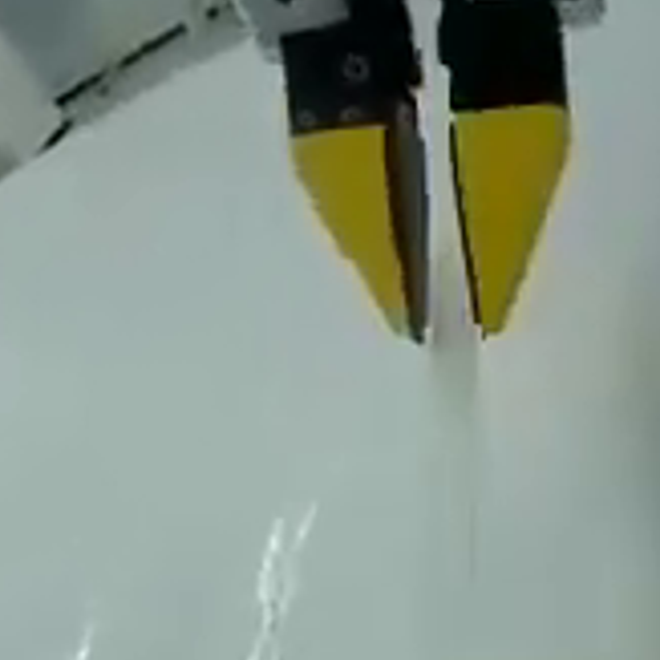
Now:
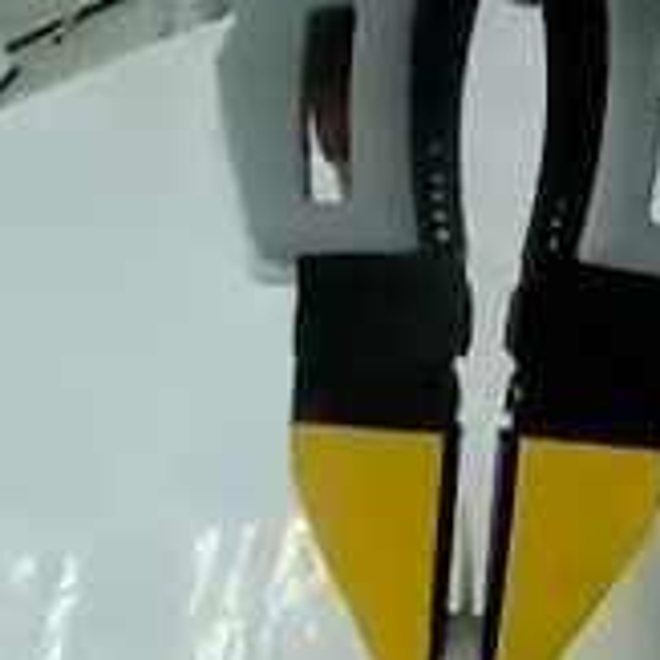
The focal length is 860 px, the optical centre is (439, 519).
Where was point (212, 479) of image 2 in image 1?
[292, 459]
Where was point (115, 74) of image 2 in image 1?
[162, 100]
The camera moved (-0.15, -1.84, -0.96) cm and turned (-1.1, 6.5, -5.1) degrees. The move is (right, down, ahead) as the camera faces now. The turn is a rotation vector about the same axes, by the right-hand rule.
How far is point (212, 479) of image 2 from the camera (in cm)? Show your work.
Match in image 1: (292, 459)
Lens distortion: small
Corrected for the turn = (292, 459) rotated by (1.1, -6.5, 5.1) degrees = (196, 423)
Disparity in y = 423 - 479 = -56 px
Pixels from centre = 423 - 519 = -96 px
Depth = (focal length · move down - pixels from centre · move ahead) / disparity = (860 · (-1.84) - (-96) · (-0.96)) / (-56) = (-1582.4 - 92.16) / (-56) = -1674.56 / (-56) = 29.9 cm
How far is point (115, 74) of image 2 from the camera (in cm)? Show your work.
Match in image 1: (162, 100)
Lens distortion: too large to triangulate
Estimated depth ≈ 66.2 cm
